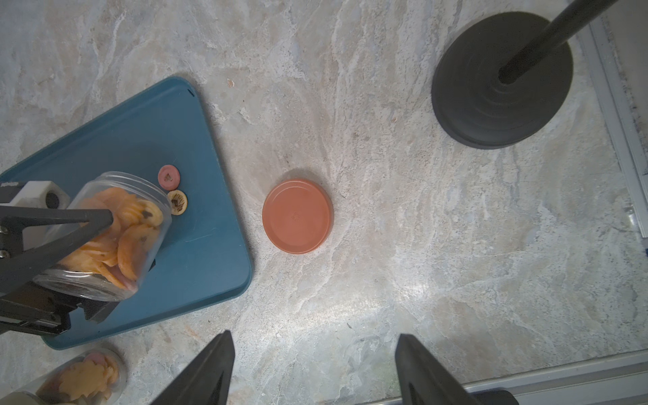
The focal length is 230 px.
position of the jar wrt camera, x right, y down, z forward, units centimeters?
[-19.8, 0.9, 22.7]
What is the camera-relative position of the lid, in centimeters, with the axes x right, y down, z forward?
[-1.9, 0.1, 26.4]
